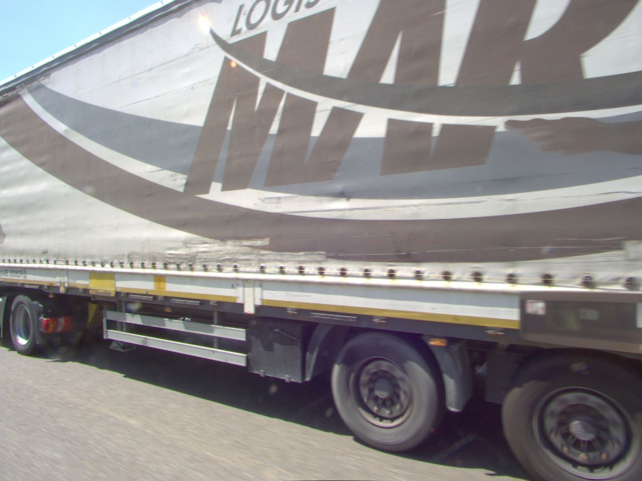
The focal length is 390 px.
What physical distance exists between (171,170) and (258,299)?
167 centimetres

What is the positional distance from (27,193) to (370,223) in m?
5.54

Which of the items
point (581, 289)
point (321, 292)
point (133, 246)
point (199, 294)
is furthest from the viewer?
point (133, 246)

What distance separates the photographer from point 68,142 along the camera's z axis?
528 centimetres

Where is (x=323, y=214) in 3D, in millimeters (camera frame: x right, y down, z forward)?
(20, -200, 3120)

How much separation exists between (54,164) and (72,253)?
128 cm

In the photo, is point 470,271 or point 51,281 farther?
point 51,281

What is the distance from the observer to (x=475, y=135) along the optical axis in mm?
2502

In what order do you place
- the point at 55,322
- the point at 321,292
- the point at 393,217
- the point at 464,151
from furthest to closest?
the point at 55,322 → the point at 321,292 → the point at 393,217 → the point at 464,151

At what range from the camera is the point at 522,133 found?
7.77ft

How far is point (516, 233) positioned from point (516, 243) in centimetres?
6

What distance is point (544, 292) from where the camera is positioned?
2.31 metres

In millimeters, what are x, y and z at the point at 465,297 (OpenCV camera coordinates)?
(948, 359, 2551)

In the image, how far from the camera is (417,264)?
2.69 meters

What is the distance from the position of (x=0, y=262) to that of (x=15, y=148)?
175cm

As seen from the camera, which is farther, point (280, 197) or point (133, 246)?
point (133, 246)

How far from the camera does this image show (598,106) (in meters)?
2.12

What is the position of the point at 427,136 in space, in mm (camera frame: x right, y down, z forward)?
(729, -680, 2667)

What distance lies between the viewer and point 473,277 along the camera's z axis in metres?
2.53

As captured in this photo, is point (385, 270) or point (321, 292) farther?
point (321, 292)

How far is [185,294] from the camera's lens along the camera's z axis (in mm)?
4008

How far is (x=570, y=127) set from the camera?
2233mm

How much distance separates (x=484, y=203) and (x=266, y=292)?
192cm
